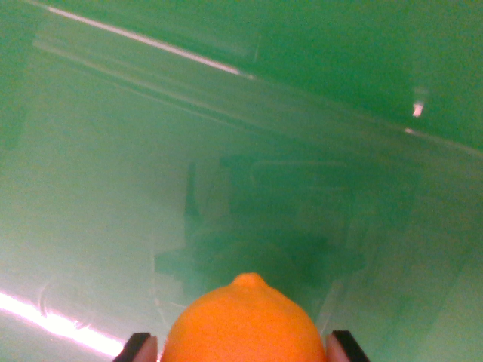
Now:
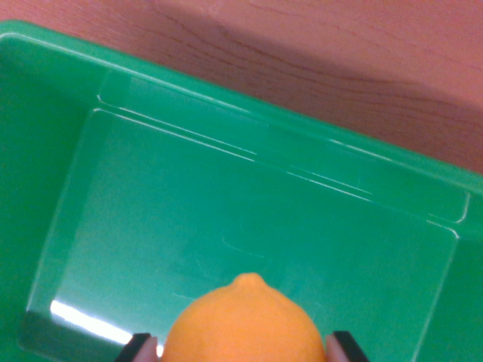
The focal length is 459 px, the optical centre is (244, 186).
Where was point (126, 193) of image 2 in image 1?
[5, 156]
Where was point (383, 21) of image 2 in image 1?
out of view
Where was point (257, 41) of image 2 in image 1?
out of view
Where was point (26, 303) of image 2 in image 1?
out of view
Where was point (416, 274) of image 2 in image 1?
out of view
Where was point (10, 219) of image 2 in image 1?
out of view
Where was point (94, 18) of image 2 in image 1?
out of view
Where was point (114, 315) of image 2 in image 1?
out of view
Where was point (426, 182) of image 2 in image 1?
out of view
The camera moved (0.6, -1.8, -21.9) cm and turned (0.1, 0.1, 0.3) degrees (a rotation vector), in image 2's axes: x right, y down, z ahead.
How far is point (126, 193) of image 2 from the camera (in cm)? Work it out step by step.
Same point in image 1: (5, 156)
Lens distortion: small
Corrected for the turn = (5, 156) rotated by (-0.1, -0.1, -0.3) degrees = (4, 158)
Parallax in x = 4 - 126 = -122 px
Pixels from centre = 4 - 244 = -240 px
Depth = (focal length × move right - pixels from centre × move ahead) / parallax = (459 × 0.6 - (-240) × (-21.9)) / (-122) = (275.4 - 5256) / (-122) = -4980.6 / (-122) = 40.8 cm
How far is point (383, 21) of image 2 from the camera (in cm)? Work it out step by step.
Same point in image 1: out of view, so can't triangulate
Estimated depth ≈ 40.5 cm
